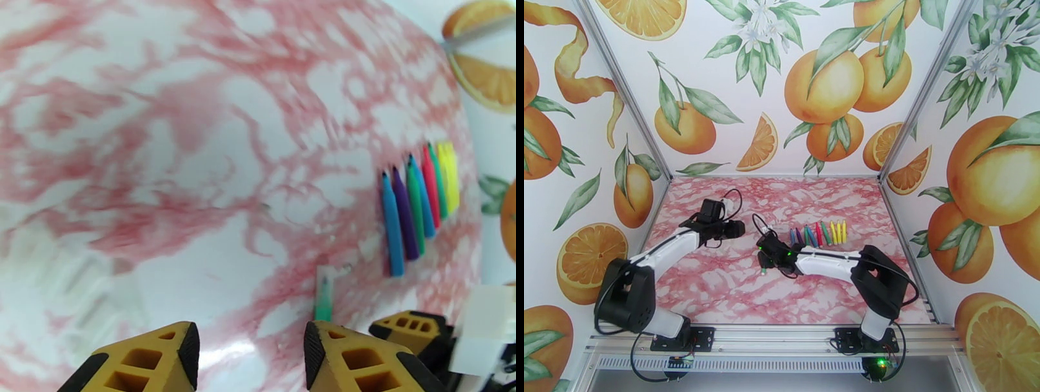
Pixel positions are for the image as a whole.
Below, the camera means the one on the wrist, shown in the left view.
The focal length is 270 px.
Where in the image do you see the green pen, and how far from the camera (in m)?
(322, 298), 0.227 m

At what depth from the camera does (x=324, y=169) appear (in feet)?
0.78

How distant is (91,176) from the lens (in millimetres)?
152

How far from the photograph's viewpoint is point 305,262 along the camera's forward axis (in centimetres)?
22.0

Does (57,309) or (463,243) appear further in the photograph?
(463,243)

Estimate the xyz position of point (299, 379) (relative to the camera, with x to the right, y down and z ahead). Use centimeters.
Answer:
(4.3, 16.7, 21.1)

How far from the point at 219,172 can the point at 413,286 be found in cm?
29.2

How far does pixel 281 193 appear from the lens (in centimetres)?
21.5

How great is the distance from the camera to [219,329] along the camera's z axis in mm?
183

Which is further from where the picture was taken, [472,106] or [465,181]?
[472,106]

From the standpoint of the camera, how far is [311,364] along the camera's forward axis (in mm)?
79

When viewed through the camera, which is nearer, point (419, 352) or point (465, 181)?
point (419, 352)

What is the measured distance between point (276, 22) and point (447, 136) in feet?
1.24

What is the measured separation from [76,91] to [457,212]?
55.9 cm

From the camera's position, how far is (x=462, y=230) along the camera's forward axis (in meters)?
0.40

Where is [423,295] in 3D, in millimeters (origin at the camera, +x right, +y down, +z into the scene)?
(246, 138, 315)

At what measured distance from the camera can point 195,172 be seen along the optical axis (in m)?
0.19

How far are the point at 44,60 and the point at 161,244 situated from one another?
0.17 metres
